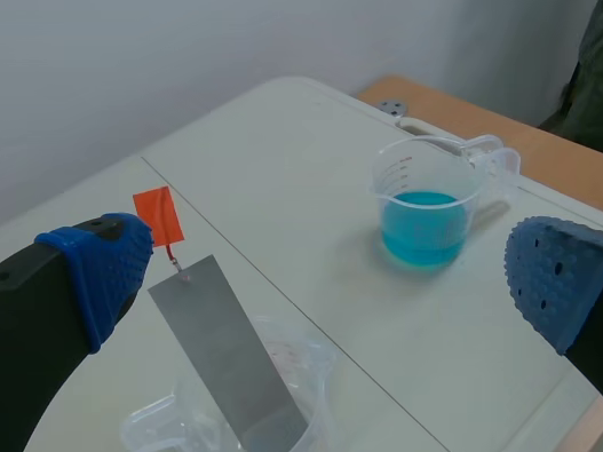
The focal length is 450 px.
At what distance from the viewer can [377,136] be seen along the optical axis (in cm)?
54.9

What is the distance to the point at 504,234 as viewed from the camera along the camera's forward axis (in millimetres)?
417

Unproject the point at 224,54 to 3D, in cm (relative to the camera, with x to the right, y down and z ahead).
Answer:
(-13.1, -29.5, 76.2)

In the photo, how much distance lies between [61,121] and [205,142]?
0.23m

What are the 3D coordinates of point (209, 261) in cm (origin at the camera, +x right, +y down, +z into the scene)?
(-5.5, 2.1, 27.1)

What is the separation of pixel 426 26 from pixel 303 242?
2.760ft

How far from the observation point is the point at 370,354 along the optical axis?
13.95 inches

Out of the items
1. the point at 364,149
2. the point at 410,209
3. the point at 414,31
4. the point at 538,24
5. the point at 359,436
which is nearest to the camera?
the point at 359,436

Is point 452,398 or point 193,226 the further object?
point 193,226

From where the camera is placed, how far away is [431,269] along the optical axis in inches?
15.85

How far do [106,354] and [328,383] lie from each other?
196 millimetres

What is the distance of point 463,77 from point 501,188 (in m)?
0.95

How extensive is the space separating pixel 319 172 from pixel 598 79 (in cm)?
144.4

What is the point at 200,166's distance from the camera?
1.830 ft

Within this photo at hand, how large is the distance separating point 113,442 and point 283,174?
31.8cm

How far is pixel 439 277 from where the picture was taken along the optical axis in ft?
1.30

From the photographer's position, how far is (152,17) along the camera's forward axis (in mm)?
654

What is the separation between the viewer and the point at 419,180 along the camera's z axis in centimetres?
43.2

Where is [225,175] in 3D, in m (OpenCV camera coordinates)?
(-0.091, -0.061, 0.538)

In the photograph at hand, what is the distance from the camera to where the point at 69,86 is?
0.62 metres

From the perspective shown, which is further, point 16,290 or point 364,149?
point 364,149

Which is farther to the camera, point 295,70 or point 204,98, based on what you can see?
point 295,70

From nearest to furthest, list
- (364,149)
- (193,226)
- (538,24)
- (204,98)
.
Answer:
(193,226), (364,149), (204,98), (538,24)
